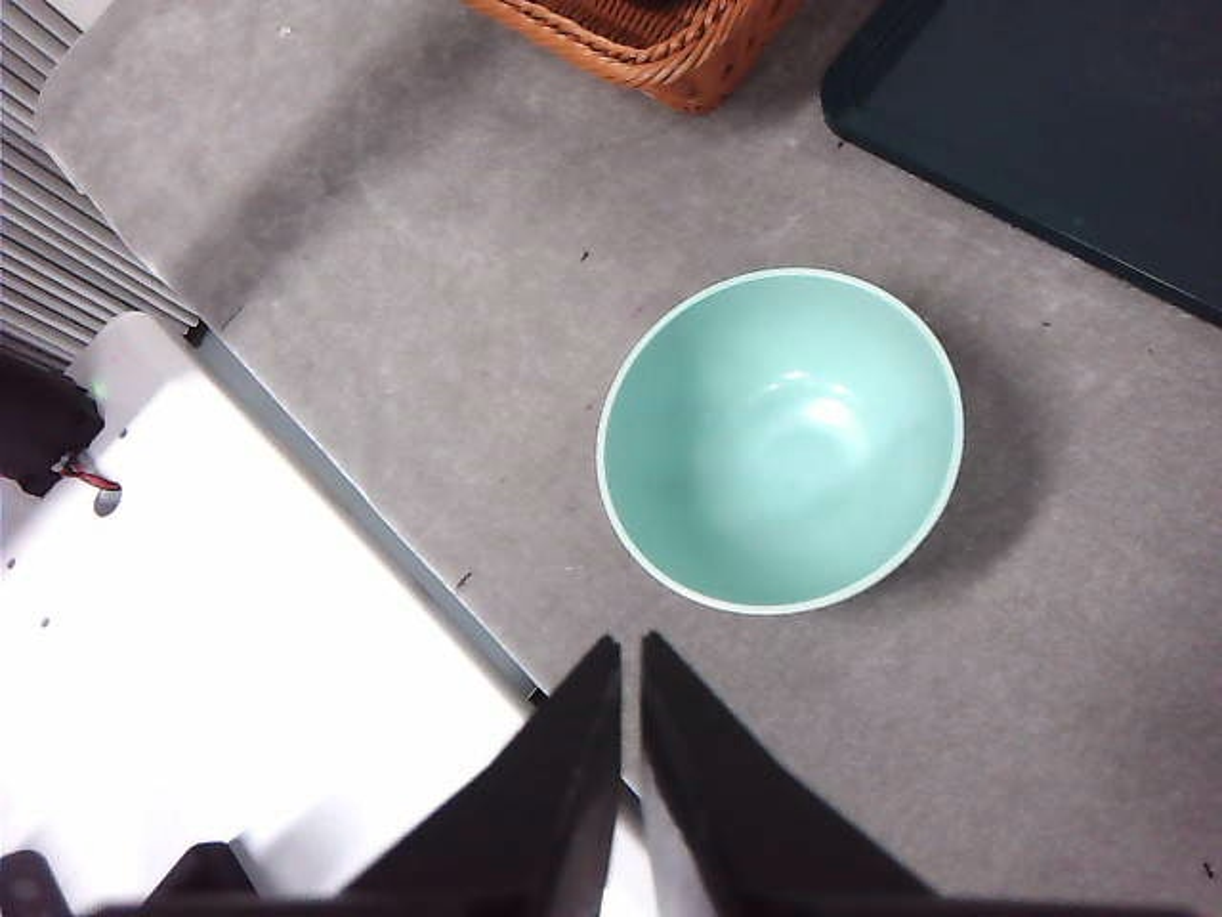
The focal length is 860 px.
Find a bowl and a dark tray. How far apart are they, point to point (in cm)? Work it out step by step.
Bowl: at (781, 436), depth ≈ 33.4 cm
Dark tray: at (1070, 125), depth ≈ 33.2 cm
Offset across the image ≈ 16.2 cm
Depth offset = 33.4 - 33.2 = 0.2 cm
Distance = √(offset across the image² + depth offset²) = √(16.2² + 0.2²) = 16.2 cm
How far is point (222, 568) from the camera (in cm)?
41.9
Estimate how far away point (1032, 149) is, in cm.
33.4
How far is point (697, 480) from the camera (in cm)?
33.3
